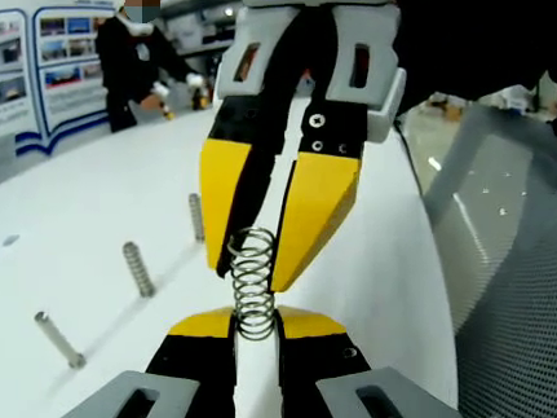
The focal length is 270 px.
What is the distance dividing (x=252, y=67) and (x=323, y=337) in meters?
0.107

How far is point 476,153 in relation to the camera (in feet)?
0.955

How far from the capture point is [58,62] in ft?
4.763

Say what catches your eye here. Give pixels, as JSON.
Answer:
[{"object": "spring", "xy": [251, 278]}]

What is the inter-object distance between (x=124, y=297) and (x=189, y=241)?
0.107m

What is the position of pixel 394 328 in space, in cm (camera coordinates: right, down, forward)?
(9.4, 9.6, 19.1)

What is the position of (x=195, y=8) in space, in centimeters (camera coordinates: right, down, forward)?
(-84.2, -213.3, 225.3)

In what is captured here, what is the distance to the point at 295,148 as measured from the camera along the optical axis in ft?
2.067

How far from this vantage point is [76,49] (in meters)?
1.576

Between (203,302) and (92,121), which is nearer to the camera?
(203,302)

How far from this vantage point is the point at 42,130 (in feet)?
4.873

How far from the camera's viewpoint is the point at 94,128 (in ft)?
6.587

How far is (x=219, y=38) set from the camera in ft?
7.181

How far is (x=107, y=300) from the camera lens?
0.725 feet

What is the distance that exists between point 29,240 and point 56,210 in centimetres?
10.7

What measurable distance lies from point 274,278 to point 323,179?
1.36 inches

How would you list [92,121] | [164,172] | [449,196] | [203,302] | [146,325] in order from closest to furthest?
[146,325]
[203,302]
[449,196]
[164,172]
[92,121]

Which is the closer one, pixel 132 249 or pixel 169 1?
pixel 132 249
